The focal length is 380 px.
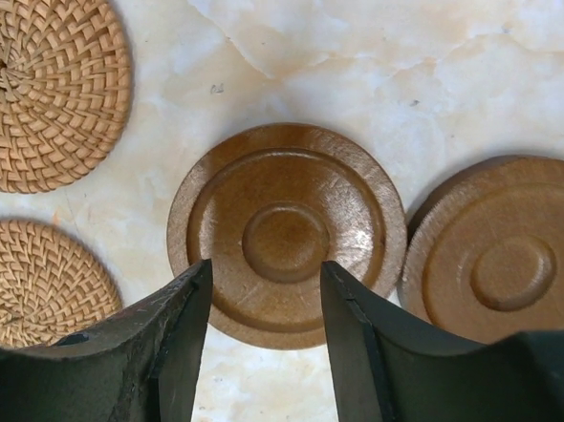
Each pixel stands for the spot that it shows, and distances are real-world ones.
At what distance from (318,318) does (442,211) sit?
77 mm

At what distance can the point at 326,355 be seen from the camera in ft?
0.656

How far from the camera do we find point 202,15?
15.6cm

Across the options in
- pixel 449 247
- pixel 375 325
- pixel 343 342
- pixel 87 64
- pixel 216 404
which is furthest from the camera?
pixel 216 404

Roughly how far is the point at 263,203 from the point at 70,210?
93mm

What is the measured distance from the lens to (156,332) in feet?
0.264

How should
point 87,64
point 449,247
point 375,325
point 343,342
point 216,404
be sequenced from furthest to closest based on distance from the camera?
point 216,404 → point 449,247 → point 87,64 → point 343,342 → point 375,325

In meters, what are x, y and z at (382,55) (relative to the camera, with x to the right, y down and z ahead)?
(0.043, -0.066, 0.161)

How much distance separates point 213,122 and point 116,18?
57mm

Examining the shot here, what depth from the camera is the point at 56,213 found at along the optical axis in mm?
177

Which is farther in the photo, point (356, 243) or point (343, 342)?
point (356, 243)

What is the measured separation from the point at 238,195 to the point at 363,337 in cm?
10.3

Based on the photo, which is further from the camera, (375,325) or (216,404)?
(216,404)

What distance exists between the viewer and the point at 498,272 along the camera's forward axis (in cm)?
18.1

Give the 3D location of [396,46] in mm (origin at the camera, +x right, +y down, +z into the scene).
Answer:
(49, -70, 160)

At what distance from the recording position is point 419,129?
0.169m

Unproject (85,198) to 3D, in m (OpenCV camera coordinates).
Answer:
(-0.093, -0.006, 0.175)

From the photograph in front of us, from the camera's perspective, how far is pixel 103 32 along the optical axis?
0.153m

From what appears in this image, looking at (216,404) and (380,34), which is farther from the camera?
(216,404)

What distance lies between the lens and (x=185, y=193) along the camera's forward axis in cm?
16.7

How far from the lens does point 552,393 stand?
0.099 feet

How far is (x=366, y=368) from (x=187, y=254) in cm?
11.6

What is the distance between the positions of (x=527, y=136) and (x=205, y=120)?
14.6 centimetres
